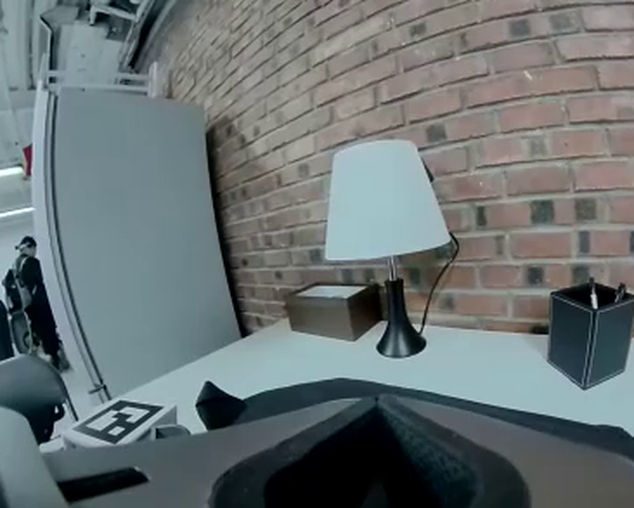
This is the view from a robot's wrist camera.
<question>Who's farther from the camera here, the spot at pixel 269,344 or the spot at pixel 433,227?</question>
<answer>the spot at pixel 269,344</answer>
<question>which is deeper the spot at pixel 595,177 or the spot at pixel 196,71</question>
<answer>the spot at pixel 196,71</answer>
<question>Quick one: depth of the spot at pixel 494,314? No need to be exact.</question>
<answer>roughly 438 millimeters</answer>
<question>Could you work out the distance between the spot at pixel 595,177 and the spot at pixel 494,314? No need to be exact.</question>
<answer>roughly 324 millimeters</answer>
<question>Between the spot at pixel 522,120 and the spot at pixel 388,63, which is nearer the lens?</question>
<answer>the spot at pixel 522,120</answer>
